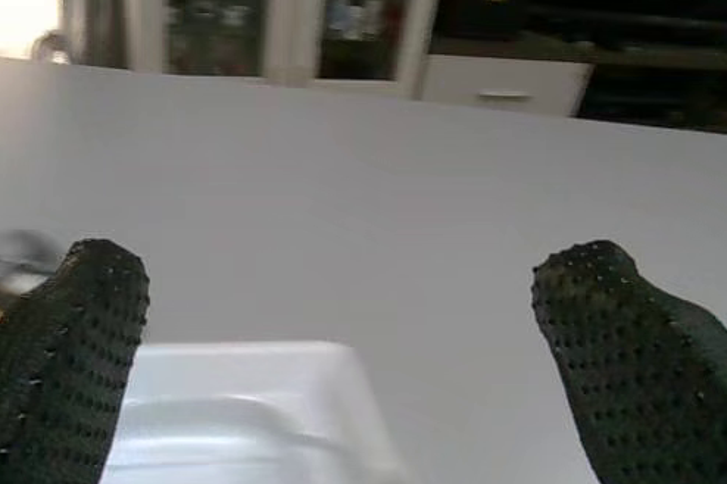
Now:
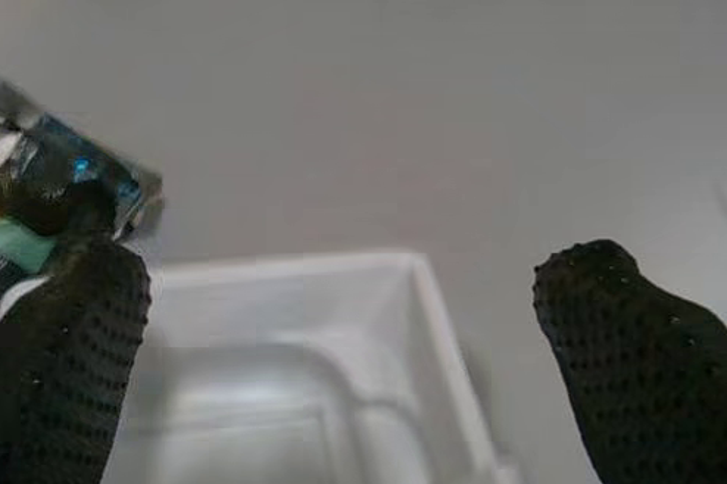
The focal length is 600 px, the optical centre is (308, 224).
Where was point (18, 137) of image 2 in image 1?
[44, 273]
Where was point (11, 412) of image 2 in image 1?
on the gripper
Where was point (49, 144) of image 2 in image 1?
hidden
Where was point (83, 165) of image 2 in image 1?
hidden
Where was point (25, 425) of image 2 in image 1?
on the gripper
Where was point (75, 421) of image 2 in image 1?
on the gripper
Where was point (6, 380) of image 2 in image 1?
on the gripper
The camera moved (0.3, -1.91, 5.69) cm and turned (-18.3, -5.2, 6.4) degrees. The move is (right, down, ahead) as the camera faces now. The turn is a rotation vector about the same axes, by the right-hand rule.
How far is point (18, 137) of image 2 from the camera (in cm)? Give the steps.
Same point in image 1: (44, 273)
Lens distortion: small
Without the rotation = (44, 273) rotated by (18.3, 5.2, -6.4) degrees = (99, 107)
Shift in x = 99 - 18 = 81 px
Pixels from centre = 99 - 308 = -209 px
Depth = (focal length · move right - pixels from centre · move ahead) / shift = (600 · 0.3 - (-209) · 5.69) / 81 = (180 - (-1189.21)) / 81 = 1369.21 / 81 = 16.9 cm
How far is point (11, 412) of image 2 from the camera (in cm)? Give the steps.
Same point in image 1: it moves with the camera, so can't triangulate
Estimated depth ≈ 6.1 cm
